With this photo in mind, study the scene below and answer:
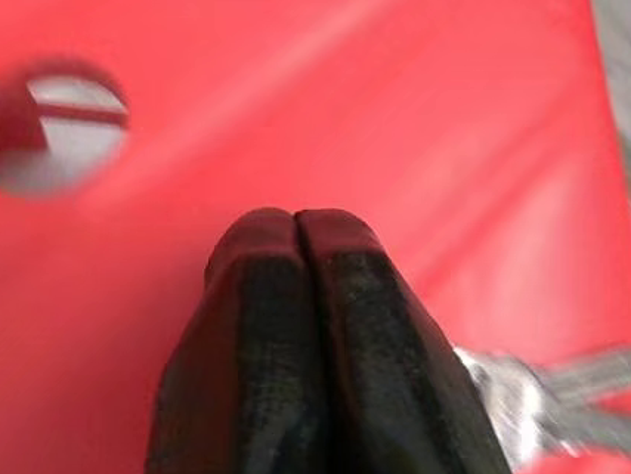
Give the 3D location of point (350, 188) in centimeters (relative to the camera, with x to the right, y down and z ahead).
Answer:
(0.7, -1.1, 13.0)

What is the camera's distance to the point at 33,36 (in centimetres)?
11.8

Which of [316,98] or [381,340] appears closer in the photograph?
[381,340]

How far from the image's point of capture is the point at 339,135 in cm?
12.6

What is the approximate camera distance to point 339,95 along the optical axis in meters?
0.127

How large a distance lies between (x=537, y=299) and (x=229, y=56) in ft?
0.263

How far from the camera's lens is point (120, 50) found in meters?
0.111

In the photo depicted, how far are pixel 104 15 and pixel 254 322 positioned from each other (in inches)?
3.15

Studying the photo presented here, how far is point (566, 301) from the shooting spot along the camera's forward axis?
12.9 cm

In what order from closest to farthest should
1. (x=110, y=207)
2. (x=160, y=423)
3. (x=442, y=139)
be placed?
(x=160, y=423)
(x=110, y=207)
(x=442, y=139)

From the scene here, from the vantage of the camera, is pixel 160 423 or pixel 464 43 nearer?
pixel 160 423

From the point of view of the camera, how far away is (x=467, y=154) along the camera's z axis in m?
0.135

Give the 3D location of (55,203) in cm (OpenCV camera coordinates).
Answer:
(-4.5, -0.6, 10.0)

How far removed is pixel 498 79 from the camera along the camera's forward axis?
0.468ft

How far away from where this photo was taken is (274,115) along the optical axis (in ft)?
0.392

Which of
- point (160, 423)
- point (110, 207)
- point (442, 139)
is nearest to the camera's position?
point (160, 423)

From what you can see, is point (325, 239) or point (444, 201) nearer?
point (325, 239)

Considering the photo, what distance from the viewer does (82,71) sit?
0.118 meters

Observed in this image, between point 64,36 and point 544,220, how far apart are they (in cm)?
11.4

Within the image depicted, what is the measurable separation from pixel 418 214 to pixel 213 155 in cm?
5.4

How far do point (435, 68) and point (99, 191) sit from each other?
0.261 ft

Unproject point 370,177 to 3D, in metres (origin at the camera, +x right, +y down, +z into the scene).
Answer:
(0.012, -0.013, 0.133)

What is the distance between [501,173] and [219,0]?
0.238ft
